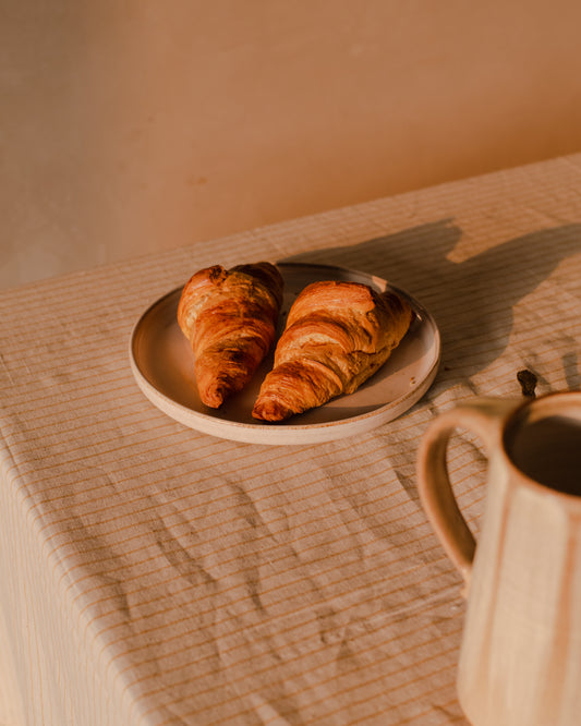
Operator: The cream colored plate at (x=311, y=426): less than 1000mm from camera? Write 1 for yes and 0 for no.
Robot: 1
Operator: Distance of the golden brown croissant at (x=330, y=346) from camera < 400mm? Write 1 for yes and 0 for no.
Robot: 0
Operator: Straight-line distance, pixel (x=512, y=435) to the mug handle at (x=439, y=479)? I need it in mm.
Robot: 48
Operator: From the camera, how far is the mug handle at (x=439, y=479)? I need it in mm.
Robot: 576
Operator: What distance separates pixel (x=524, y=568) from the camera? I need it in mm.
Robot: 533
